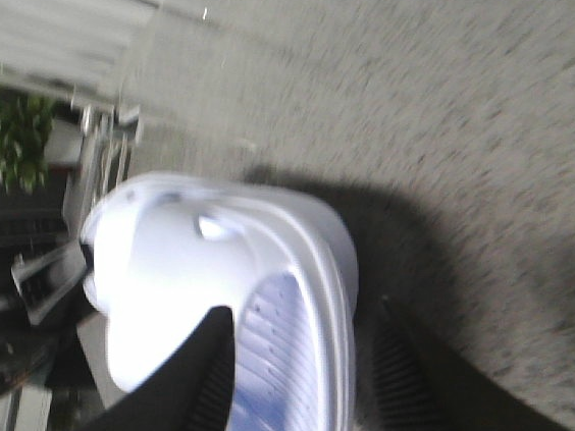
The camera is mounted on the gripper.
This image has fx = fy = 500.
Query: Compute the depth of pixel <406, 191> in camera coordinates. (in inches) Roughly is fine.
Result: Maybe 9 in.
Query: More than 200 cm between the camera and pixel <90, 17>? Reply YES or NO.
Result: NO
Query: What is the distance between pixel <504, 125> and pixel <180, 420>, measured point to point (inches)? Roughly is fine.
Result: It comes to 7 in.
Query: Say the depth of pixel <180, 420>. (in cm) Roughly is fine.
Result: Estimated at 7 cm.
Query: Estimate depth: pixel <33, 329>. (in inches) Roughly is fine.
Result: 16 in, roughly.
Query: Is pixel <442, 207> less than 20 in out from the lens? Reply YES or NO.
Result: YES
